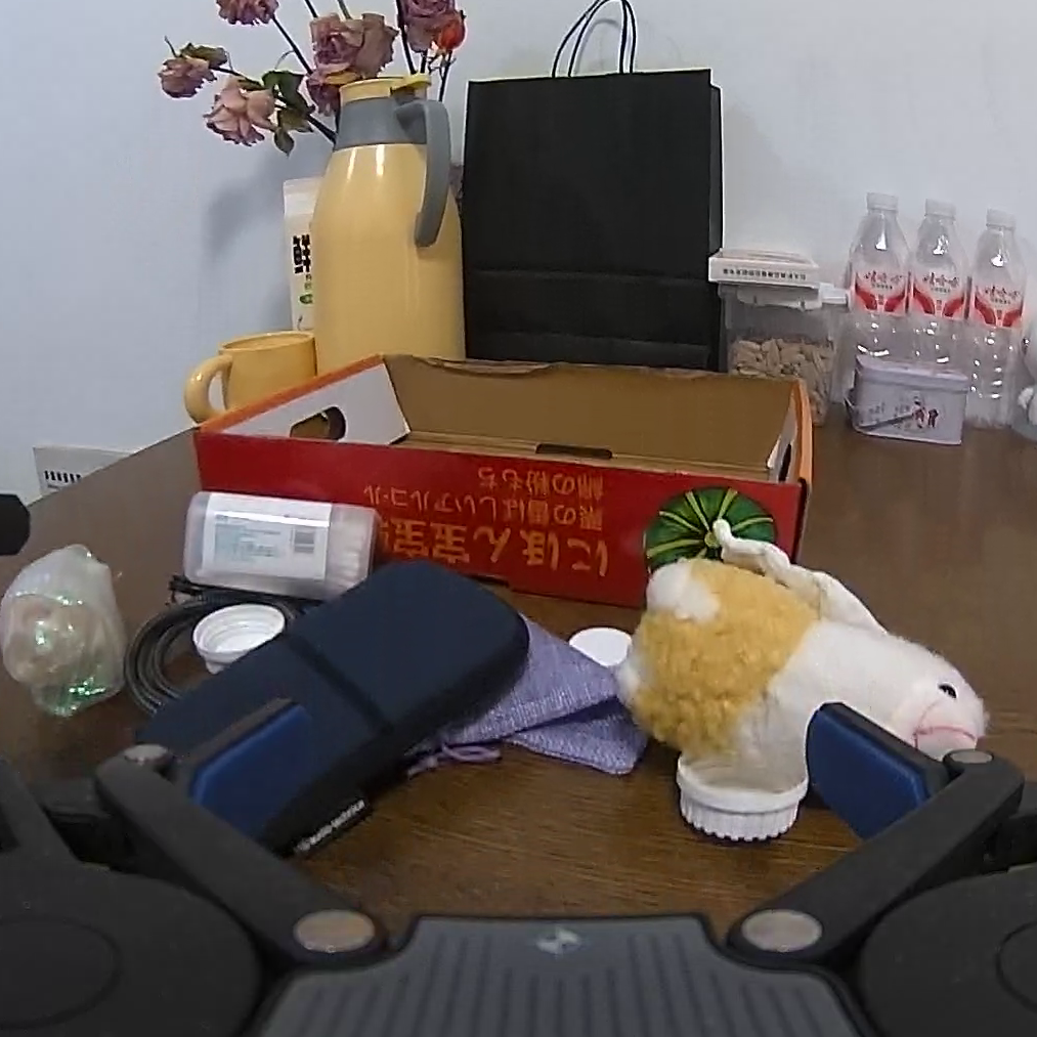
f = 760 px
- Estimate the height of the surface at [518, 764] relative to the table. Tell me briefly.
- It's 0.0 centimeters up.
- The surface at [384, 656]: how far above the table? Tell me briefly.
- It's 4.0 centimeters up.
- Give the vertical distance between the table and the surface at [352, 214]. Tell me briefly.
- It's 19.0 centimeters up.
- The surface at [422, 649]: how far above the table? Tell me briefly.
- It's 4.0 centimeters up.
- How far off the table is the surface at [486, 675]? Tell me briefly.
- Its height is 3.1 centimeters.
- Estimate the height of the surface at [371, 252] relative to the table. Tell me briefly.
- Its height is 15.5 centimeters.
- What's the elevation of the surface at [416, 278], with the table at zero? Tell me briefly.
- Its height is 13.1 centimeters.
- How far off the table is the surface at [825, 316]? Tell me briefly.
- Its height is 10.3 centimeters.
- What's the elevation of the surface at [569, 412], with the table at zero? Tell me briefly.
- Its height is 3.5 centimeters.
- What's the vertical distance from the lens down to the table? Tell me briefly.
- The camera is at 17.4 centimeters.
